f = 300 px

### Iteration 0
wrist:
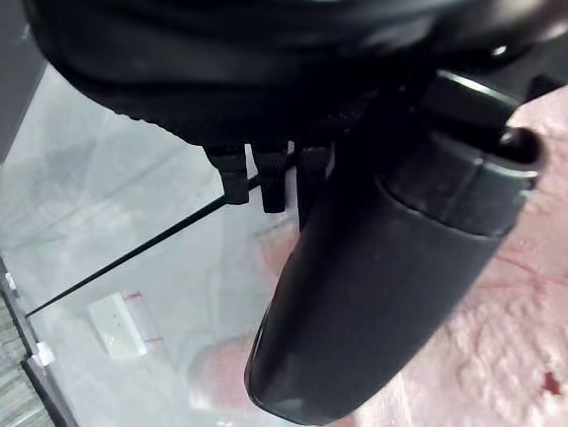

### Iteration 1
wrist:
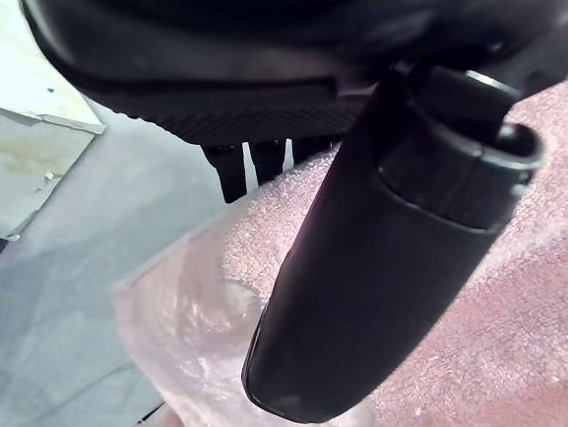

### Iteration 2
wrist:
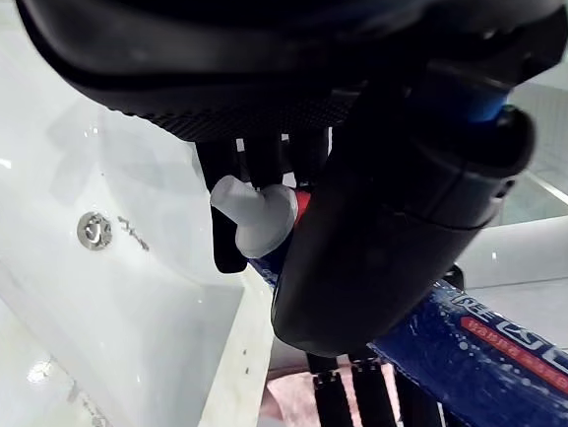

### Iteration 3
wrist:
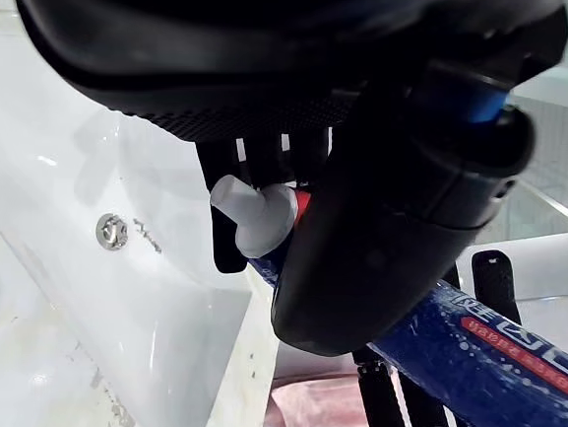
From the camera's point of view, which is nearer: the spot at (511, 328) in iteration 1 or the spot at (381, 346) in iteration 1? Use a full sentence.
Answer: Comparing how far the spot at (511, 328) in iteration 1 and the spot at (381, 346) in iteration 1 are from the camera, the nearer is the spot at (381, 346) in iteration 1.
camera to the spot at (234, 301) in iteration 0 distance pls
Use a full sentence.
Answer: The image puts the spot at (234, 301) in iteration 0 at a depth of 27.1cm.
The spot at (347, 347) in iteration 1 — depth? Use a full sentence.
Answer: The estimated depth of the spot at (347, 347) in iteration 1 from the camera is 6.5cm.
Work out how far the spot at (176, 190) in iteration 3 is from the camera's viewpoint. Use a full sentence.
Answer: The camera's distance to the spot at (176, 190) in iteration 3 comes out to 52.7cm.
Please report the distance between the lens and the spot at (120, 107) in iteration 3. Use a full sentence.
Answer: In camera coordinates, the spot at (120, 107) in iteration 3 has a depth of 6.5cm.
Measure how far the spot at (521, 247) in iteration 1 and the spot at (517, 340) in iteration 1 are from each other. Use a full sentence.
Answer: The distance from the spot at (521, 247) in iteration 1 to the spot at (517, 340) in iteration 1 is 4.3cm.
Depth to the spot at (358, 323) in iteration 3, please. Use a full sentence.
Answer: The spot at (358, 323) in iteration 3 has a depth from the camera of 6.9cm.
